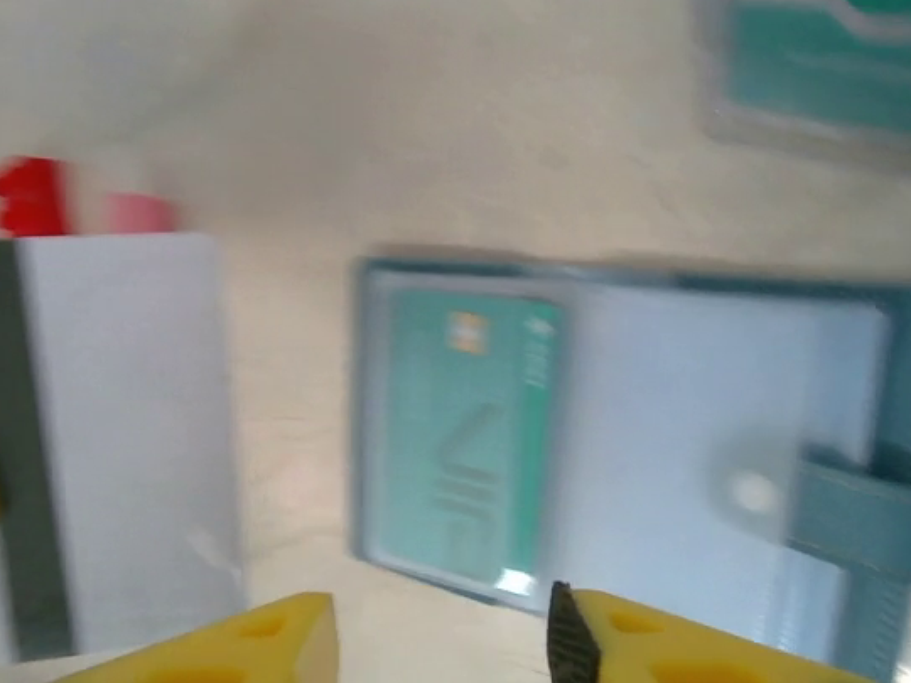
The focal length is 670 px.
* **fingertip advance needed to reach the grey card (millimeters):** 41
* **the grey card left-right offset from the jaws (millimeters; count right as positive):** -65
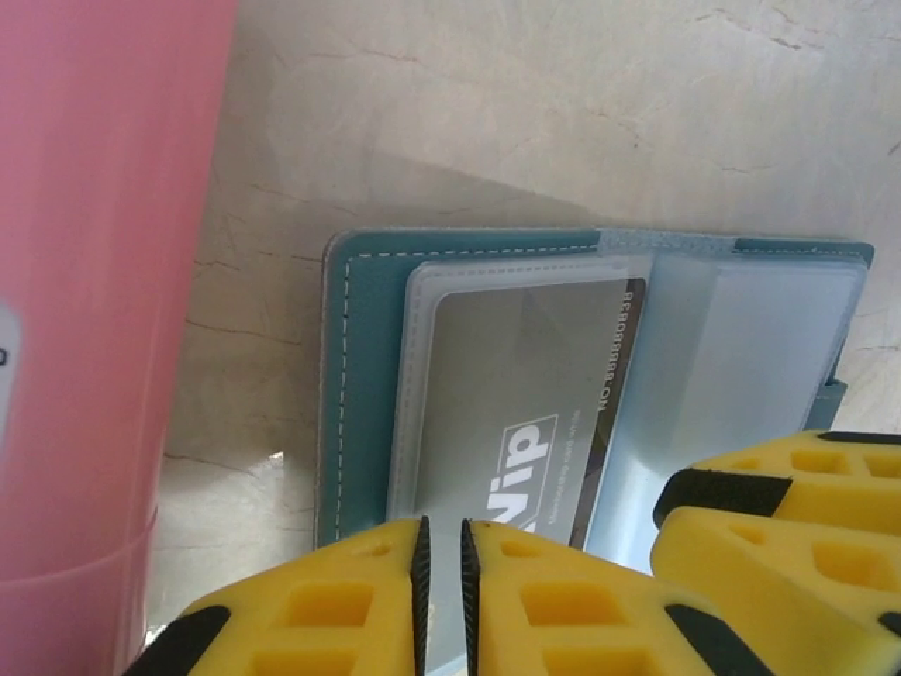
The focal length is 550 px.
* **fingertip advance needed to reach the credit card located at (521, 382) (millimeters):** 21
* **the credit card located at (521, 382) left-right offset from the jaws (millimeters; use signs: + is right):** 14
